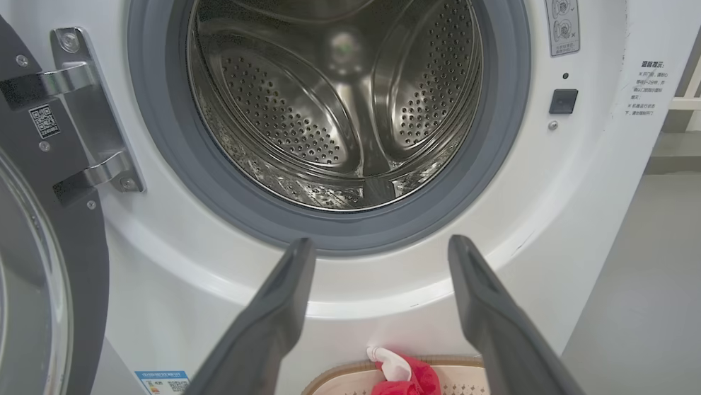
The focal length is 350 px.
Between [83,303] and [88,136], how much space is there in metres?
0.13

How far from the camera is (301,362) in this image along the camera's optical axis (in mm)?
453

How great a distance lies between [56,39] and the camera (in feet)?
0.88

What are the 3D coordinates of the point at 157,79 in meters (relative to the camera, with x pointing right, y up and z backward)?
(-0.157, 0.096, -0.290)

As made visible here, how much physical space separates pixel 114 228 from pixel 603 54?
0.47 meters

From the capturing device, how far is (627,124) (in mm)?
282

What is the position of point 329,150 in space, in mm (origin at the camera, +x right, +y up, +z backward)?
(-38, 93, -691)

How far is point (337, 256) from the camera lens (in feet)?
1.28

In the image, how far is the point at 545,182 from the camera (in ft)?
1.08

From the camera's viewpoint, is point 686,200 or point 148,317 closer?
point 148,317

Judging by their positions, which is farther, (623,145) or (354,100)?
(354,100)

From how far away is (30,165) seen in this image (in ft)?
0.79

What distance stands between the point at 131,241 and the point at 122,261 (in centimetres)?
3.0

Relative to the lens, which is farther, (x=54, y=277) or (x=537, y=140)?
(x=537, y=140)

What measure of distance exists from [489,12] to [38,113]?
0.33m

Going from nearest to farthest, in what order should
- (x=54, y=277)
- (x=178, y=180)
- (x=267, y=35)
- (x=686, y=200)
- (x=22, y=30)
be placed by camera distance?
1. (x=54, y=277)
2. (x=22, y=30)
3. (x=178, y=180)
4. (x=267, y=35)
5. (x=686, y=200)

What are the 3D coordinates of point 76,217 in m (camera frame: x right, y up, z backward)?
(-0.211, -0.016, -0.279)

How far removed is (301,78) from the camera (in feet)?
2.05

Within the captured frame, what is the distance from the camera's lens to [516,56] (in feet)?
0.89

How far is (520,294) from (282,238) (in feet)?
0.92

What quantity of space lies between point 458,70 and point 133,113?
51.8 centimetres

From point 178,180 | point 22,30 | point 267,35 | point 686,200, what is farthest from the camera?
point 686,200

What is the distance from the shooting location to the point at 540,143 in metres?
0.31
